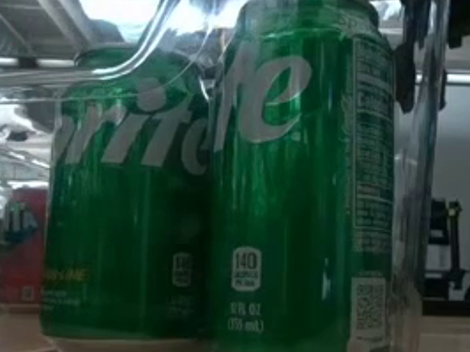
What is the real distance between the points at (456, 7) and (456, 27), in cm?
2.2
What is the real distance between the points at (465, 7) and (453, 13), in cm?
1.0
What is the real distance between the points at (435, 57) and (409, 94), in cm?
3.4
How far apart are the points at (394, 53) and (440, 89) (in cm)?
4.7
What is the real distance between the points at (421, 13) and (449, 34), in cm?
3.1
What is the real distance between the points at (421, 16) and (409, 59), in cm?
7.1
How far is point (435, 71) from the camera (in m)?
0.445
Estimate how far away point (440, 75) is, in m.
0.457
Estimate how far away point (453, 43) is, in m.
0.488
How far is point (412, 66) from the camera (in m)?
0.432
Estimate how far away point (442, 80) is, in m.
0.461
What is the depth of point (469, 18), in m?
0.454
